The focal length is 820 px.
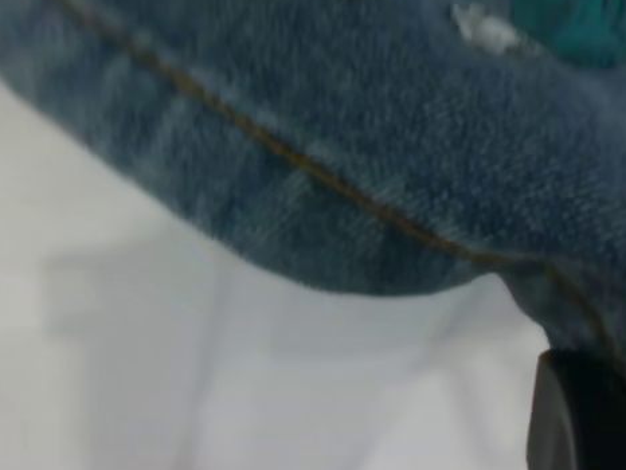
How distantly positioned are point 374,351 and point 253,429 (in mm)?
41

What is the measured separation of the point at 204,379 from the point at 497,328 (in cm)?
8.4

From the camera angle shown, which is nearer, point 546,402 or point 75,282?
point 546,402

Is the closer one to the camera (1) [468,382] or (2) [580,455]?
(2) [580,455]

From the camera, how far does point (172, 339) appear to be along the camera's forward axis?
0.221 m

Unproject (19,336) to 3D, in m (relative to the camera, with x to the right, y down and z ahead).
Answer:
(-0.076, 0.026, 0.214)

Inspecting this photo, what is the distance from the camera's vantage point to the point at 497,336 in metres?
0.238

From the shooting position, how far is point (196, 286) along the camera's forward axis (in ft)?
0.717

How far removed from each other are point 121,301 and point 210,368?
1.21 inches

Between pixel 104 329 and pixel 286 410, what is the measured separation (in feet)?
0.183

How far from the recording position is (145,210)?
0.211 m

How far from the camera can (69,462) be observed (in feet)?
0.741

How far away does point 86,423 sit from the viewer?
22.4 cm

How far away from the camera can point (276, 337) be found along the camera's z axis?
22.6 centimetres

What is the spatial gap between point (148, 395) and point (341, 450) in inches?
2.29

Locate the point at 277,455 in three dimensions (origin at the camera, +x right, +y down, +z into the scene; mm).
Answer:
(-10, 63, 236)

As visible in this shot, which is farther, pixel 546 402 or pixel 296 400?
pixel 296 400

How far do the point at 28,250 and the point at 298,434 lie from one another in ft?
0.295

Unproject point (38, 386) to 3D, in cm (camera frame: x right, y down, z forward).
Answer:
(-7.3, 4.0, 21.9)

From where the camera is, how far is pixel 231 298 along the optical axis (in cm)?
22.1

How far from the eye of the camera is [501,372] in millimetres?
241
